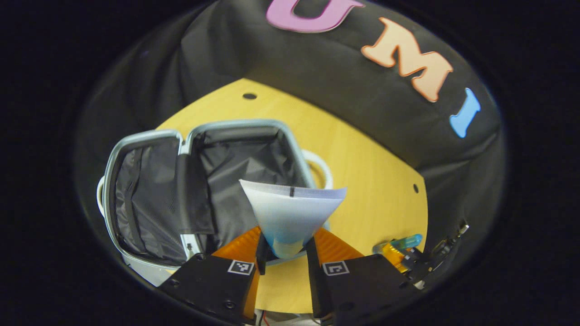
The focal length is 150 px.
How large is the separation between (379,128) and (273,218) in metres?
0.582

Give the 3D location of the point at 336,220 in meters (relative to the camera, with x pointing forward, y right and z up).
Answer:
(0.308, 0.110, -0.150)

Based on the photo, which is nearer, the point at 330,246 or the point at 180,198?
the point at 330,246

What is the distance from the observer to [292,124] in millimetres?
446

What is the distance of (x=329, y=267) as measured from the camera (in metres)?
0.060

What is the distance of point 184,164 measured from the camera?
19.5 cm

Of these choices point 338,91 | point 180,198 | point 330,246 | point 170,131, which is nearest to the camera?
point 330,246

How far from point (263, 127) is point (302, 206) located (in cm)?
28.5

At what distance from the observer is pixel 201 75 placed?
52.0 centimetres

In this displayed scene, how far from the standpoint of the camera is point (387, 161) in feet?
1.636

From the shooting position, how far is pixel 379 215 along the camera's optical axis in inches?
13.67

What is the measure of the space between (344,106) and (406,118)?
0.821ft

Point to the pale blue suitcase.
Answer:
(149, 194)

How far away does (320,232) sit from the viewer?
0.118 metres

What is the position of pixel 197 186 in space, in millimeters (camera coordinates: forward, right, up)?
(209, -157, -42)

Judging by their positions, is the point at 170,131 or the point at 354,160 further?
the point at 354,160

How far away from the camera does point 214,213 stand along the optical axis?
228 mm

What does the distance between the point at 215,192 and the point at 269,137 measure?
0.616ft
